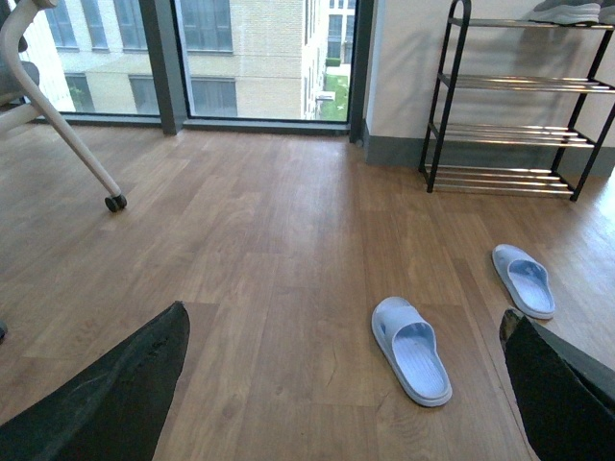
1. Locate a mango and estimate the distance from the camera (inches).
There isn't a mango in this view.
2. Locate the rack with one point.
520,84
